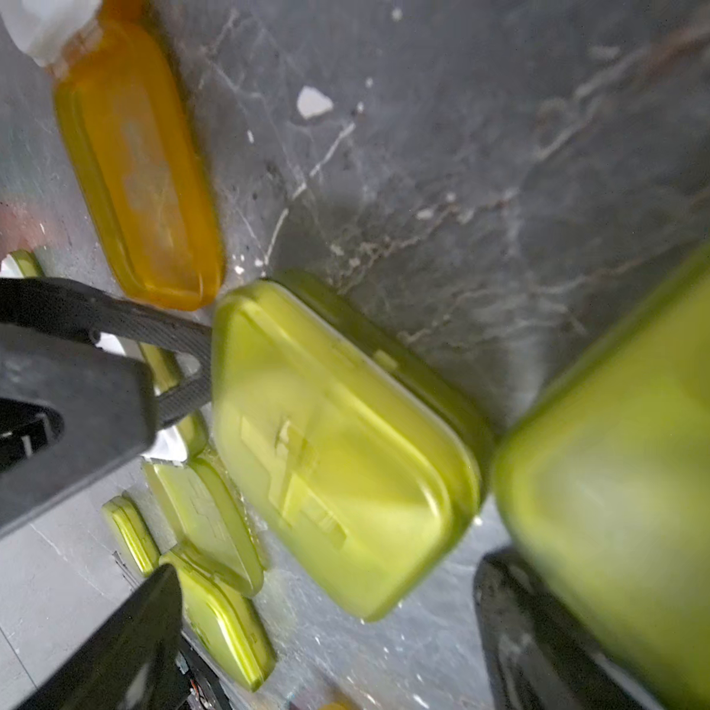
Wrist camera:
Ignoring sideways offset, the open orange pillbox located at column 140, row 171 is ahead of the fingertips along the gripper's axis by 8 centimeters.
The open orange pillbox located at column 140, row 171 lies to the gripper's left.
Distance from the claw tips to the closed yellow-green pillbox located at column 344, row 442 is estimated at 4 centimeters.
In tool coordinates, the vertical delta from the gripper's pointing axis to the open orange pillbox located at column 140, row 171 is 8 centimeters up.
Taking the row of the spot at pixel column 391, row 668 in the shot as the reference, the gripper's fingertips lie above it.
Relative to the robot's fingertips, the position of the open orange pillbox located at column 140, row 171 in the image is higher.
